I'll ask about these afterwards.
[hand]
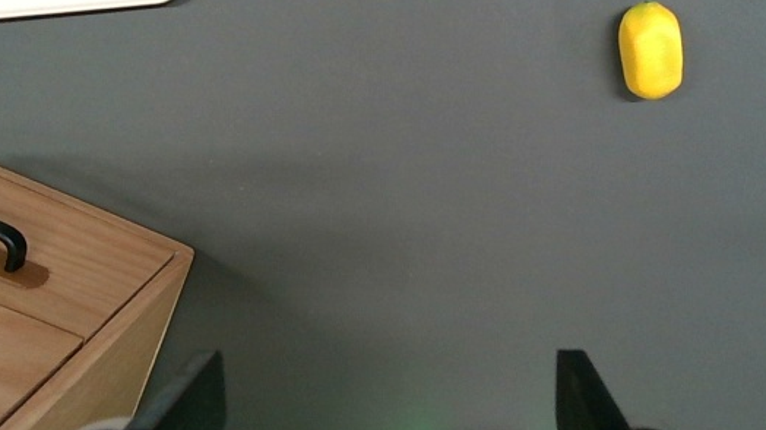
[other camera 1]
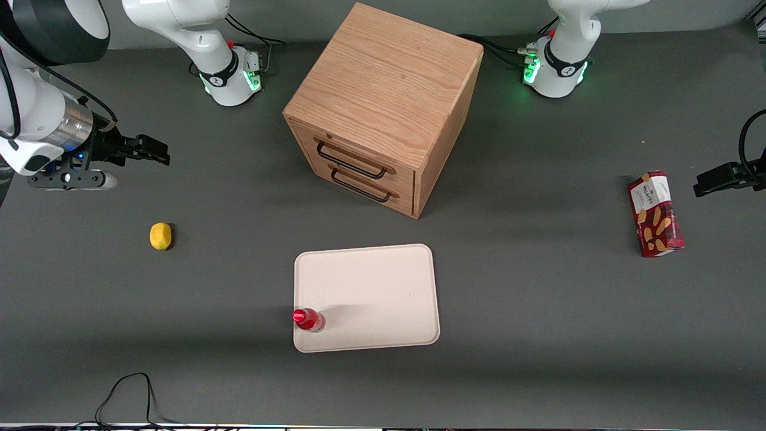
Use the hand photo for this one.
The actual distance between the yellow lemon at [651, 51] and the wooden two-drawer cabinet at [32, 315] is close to 51.4 cm.
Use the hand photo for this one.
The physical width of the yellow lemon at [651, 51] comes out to 5.0 cm.
